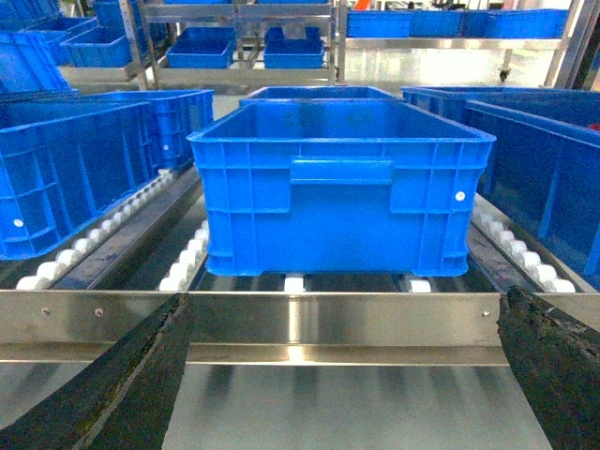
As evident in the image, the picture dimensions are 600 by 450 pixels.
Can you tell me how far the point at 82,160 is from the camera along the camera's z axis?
57.1cm

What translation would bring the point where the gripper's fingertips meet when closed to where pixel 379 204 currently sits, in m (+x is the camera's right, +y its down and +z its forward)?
(0.069, -0.054, 0.301)

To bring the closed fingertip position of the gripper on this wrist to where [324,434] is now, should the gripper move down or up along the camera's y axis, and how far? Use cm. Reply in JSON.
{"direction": "down", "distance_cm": 30.5}

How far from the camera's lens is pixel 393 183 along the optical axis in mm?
377

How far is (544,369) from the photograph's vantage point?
80mm

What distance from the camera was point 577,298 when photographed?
1.262ft

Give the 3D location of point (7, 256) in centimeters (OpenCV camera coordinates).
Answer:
(-37.0, 2.8, 45.9)

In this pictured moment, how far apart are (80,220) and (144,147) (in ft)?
0.909

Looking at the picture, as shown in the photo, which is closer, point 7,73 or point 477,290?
point 477,290

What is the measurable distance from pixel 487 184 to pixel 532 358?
2.340ft

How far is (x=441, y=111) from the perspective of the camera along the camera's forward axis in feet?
2.874

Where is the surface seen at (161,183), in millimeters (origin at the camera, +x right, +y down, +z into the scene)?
(-327, -114, 840)

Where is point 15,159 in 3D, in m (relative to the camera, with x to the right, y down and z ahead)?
(-0.350, -0.089, 0.445)

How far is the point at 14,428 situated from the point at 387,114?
78.7 centimetres

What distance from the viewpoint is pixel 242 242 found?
1.391ft

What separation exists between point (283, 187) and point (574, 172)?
1.207ft

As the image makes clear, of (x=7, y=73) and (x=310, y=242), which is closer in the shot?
(x=310, y=242)

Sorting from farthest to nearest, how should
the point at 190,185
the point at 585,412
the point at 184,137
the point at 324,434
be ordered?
the point at 184,137
the point at 190,185
the point at 324,434
the point at 585,412

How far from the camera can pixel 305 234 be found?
42.0 cm

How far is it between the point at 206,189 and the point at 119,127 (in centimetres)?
40.1

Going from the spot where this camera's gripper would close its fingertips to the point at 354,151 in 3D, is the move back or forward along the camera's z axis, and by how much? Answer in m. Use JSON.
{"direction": "forward", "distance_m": 0.273}

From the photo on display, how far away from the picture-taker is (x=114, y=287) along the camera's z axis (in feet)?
1.451

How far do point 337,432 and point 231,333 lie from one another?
0.332 metres

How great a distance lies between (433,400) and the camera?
2.229 ft

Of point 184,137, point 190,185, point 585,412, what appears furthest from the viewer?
point 184,137

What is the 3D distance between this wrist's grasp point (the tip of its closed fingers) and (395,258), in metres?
0.346

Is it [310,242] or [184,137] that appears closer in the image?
[310,242]
